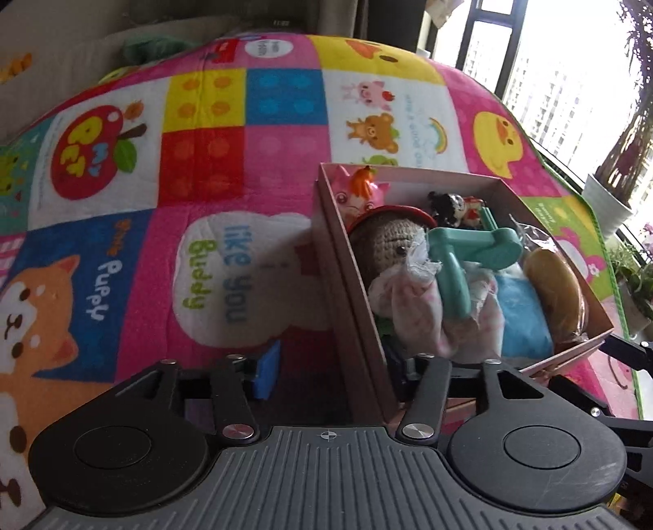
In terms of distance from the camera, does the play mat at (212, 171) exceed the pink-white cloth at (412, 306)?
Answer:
yes
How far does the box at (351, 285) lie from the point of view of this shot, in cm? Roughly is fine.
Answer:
roughly 16 centimetres
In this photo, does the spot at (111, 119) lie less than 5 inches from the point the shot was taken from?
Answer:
no
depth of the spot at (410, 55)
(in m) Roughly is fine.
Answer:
roughly 0.41 metres
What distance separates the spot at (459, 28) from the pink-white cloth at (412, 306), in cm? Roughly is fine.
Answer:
roughly 337 centimetres
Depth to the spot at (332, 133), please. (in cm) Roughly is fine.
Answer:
roughly 34 centimetres
